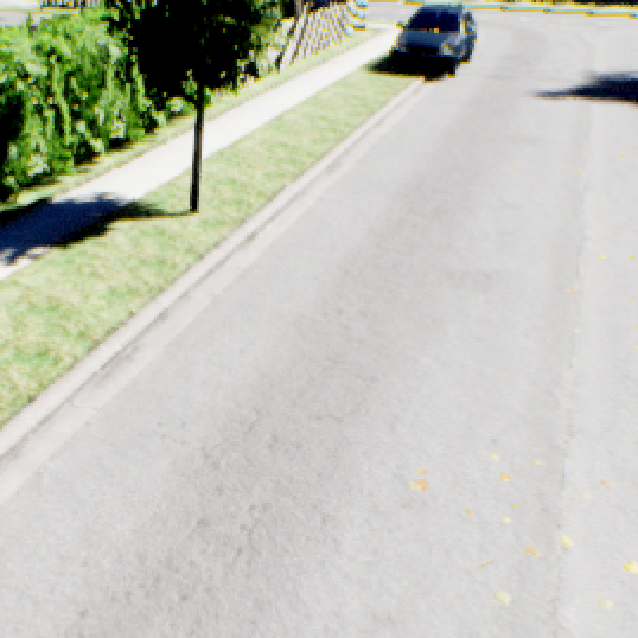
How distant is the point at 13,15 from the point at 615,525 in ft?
116

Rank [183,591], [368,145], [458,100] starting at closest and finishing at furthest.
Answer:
[183,591] → [368,145] → [458,100]

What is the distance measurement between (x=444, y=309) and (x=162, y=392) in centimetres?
373

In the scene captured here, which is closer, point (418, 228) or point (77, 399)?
point (77, 399)

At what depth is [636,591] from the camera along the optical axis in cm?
536

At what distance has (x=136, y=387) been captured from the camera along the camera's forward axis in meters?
7.17

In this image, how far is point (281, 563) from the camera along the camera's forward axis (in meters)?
5.22

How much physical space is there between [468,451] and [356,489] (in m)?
1.18

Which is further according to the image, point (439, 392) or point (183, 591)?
point (439, 392)

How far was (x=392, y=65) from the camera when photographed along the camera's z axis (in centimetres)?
2342

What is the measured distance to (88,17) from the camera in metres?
14.4

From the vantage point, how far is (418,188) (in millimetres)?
13670

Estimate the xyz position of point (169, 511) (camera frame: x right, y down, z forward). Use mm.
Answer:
(-1158, 1486, 5602)

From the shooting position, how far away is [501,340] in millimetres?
8676

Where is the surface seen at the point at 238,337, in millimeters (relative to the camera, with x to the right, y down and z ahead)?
(-911, 237, 8265)

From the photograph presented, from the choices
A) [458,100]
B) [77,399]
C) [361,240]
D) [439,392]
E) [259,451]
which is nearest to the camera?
[259,451]

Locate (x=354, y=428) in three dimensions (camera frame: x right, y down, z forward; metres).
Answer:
(0.29, 1.01, 6.86)

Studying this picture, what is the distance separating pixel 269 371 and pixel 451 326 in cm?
237

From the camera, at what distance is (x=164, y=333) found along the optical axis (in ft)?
27.0

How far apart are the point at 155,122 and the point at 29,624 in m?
12.6

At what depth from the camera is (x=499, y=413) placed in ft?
23.9

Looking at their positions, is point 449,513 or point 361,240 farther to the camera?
point 361,240

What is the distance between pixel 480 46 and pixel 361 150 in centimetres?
1652
